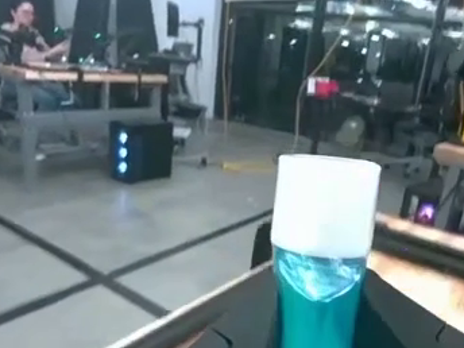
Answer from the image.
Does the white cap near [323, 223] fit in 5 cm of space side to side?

yes

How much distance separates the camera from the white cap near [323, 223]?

9 cm

